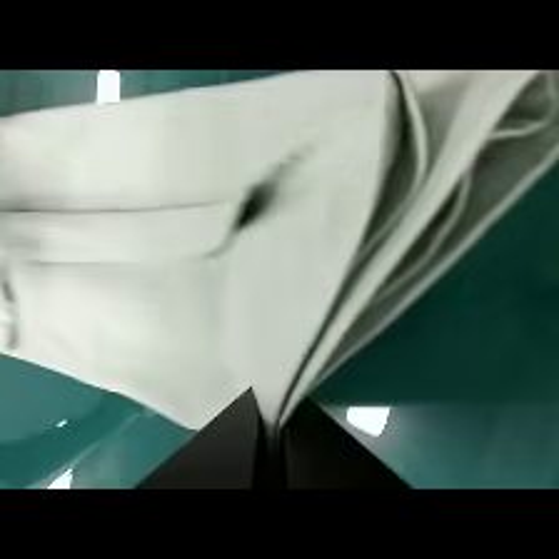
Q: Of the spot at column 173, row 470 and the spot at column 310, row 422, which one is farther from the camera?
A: the spot at column 310, row 422
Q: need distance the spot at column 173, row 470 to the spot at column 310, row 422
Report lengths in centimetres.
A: 4 centimetres
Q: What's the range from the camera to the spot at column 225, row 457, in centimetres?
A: 12 centimetres
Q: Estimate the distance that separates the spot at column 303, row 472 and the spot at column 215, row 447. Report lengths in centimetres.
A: 2 centimetres
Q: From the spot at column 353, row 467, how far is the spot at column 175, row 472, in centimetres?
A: 3 centimetres
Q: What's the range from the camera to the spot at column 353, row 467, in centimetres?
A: 11 centimetres
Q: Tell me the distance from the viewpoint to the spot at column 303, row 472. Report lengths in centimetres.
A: 11 centimetres
